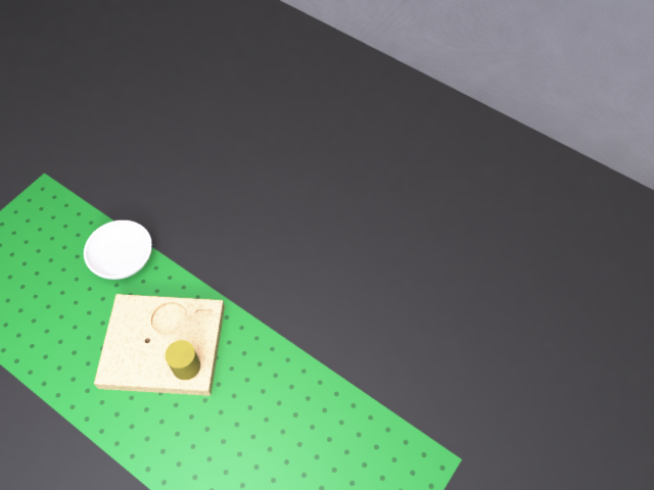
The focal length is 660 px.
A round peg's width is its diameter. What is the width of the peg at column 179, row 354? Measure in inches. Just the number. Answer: 1.4
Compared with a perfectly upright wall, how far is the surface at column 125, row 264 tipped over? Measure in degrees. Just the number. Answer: 90
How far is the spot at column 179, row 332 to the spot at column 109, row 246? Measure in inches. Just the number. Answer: 6.8
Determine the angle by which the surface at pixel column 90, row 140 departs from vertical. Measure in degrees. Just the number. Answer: 90
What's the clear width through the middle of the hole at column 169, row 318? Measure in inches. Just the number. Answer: 1.8
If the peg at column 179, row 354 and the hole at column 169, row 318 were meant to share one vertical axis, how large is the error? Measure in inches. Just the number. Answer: 2.7
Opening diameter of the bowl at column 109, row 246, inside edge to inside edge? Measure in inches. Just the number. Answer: 3.3
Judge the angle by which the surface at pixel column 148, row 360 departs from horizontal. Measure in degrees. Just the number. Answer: 0
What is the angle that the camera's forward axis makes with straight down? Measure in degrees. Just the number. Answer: 31
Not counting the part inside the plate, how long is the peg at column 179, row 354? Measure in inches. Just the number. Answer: 1.6
